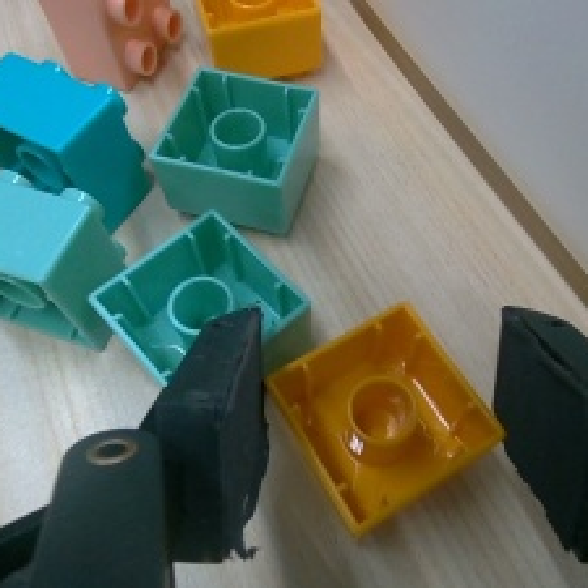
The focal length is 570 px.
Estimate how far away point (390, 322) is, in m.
0.11
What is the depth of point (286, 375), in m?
0.09
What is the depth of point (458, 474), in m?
0.12
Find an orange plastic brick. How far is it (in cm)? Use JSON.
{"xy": [265, 32], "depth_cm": 15.2}
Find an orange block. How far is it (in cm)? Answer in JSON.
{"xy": [113, 32], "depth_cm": 15.5}
